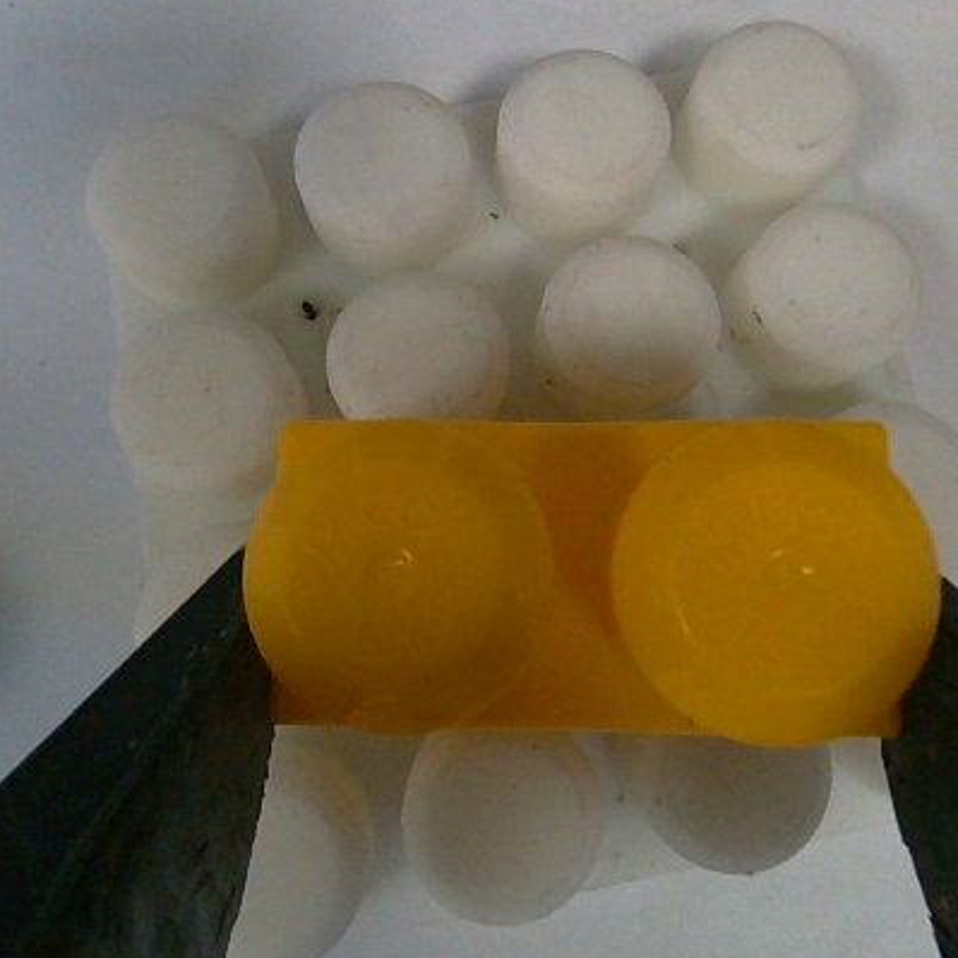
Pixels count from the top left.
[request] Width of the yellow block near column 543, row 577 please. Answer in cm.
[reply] 2.9 cm
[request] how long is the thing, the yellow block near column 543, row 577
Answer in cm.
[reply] 5.8 cm
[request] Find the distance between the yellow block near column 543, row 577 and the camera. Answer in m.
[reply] 0.082 m
